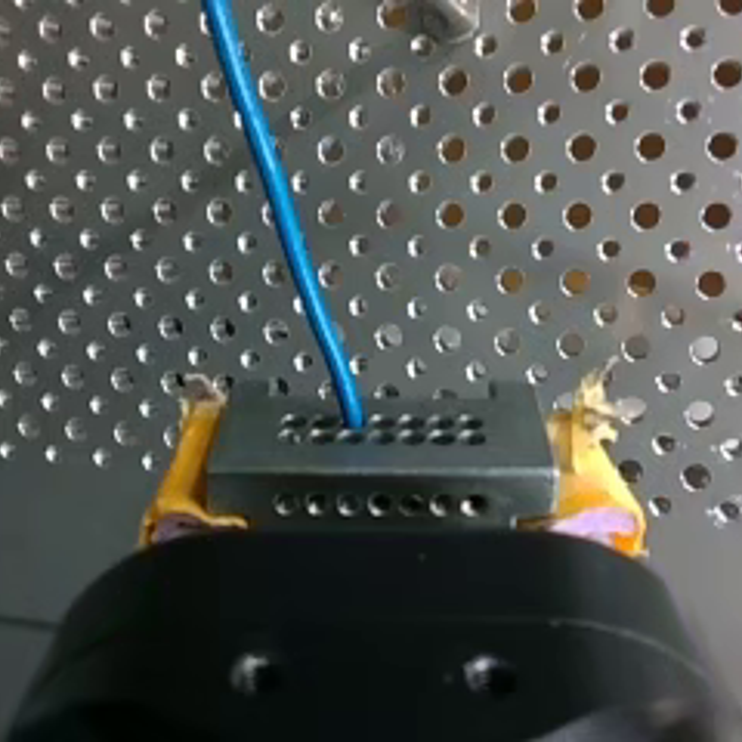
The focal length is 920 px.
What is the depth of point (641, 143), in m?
0.280
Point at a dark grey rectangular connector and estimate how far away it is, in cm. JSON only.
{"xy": [446, 462], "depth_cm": 11.2}
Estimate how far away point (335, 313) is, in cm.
31.2
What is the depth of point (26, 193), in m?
0.333
